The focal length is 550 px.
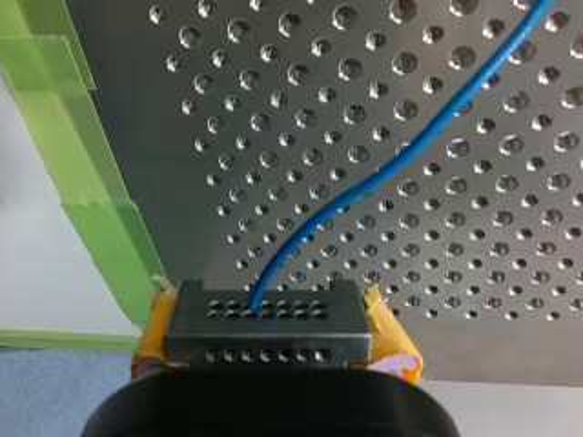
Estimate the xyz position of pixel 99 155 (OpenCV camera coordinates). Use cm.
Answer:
(-9.5, -3.1, 26.6)

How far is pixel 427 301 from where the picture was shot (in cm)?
30.5

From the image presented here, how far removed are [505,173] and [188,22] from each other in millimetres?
145

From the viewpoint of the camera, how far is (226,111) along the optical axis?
0.238 metres

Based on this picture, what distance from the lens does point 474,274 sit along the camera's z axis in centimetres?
28.4

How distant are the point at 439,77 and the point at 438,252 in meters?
0.096

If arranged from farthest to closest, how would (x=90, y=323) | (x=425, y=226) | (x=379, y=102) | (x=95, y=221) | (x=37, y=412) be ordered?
1. (x=37, y=412)
2. (x=90, y=323)
3. (x=95, y=221)
4. (x=425, y=226)
5. (x=379, y=102)

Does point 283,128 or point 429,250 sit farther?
point 429,250

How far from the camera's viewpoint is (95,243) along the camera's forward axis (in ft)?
1.028

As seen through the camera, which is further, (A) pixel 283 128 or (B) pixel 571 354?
(B) pixel 571 354

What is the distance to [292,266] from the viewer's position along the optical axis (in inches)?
11.87

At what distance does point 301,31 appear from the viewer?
0.209 metres

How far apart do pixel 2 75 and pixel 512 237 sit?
0.805 feet

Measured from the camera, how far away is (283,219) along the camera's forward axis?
28.2 cm

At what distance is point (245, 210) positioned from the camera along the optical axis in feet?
0.908

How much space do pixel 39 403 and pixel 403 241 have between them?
34.8 cm

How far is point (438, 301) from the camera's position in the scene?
304mm

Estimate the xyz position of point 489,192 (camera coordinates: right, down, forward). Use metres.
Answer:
(0.087, -0.011, 0.248)

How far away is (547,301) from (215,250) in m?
0.175

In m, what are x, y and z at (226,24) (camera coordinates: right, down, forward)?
(-0.025, -0.074, 0.211)

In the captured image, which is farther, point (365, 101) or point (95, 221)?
point (95, 221)

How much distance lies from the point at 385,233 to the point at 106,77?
15.1 cm

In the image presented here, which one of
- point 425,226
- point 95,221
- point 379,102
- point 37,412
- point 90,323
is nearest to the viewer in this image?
point 379,102
